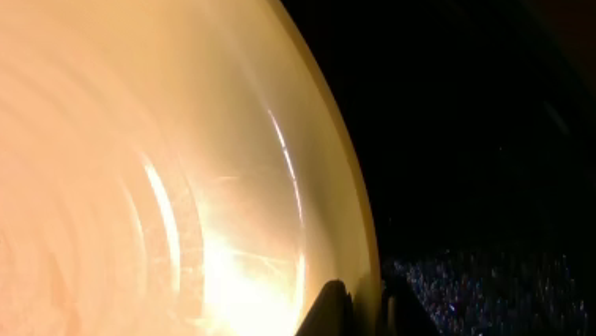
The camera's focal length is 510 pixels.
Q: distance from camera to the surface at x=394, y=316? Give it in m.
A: about 0.076 m
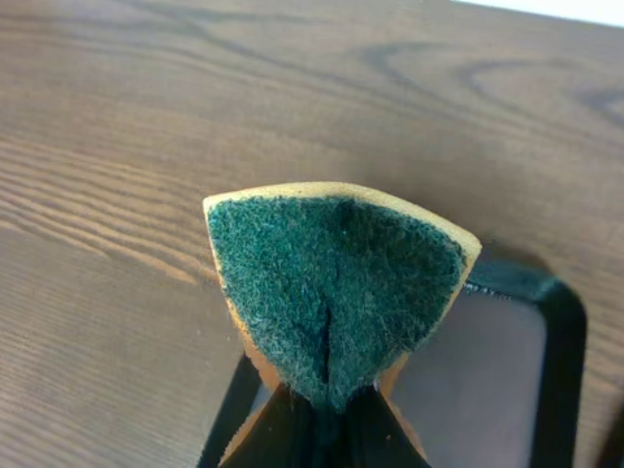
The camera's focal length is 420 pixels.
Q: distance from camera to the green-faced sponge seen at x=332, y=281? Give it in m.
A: about 0.081 m
